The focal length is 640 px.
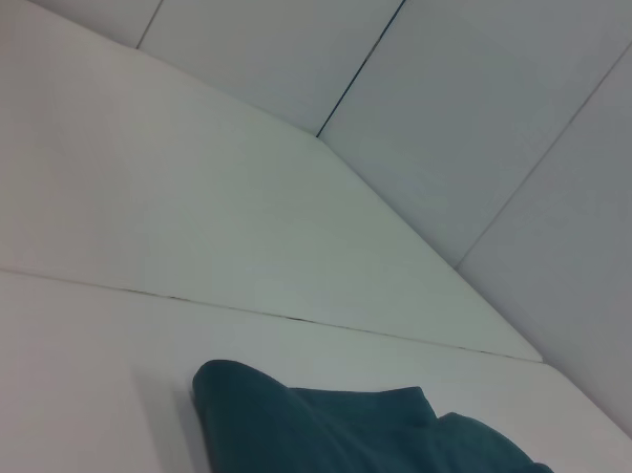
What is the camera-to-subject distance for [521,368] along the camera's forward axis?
0.725 m

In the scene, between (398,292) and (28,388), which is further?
(398,292)

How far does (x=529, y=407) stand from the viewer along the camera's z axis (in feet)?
2.070

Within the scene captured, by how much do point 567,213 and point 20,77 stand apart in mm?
672

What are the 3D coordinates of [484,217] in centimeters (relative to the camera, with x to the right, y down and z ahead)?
(24.7, -2.8, 94.4)

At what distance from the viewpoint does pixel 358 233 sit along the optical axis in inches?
31.65

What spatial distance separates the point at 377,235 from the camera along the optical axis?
0.851m

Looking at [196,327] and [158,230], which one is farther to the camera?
[158,230]

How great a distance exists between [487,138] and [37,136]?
0.671 meters

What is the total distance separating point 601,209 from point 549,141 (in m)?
0.125

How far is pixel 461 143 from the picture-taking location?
0.994m

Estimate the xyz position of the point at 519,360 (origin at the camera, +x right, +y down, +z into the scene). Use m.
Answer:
(0.234, 0.143, 0.745)

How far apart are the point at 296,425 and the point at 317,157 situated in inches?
30.32

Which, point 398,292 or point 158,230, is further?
point 398,292

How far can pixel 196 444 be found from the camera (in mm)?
303

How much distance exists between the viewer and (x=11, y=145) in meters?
0.451

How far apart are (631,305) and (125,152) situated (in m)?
0.612

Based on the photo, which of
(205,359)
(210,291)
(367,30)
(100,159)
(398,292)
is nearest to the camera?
(205,359)

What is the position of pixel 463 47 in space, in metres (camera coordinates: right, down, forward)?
(0.232, -0.297, 1.020)

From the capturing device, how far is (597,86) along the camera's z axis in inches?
34.19

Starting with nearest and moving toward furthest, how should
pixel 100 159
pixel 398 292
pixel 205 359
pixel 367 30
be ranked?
pixel 205 359
pixel 100 159
pixel 398 292
pixel 367 30

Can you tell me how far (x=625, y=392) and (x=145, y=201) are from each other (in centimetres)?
60.6

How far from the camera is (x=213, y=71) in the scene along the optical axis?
39.20 inches
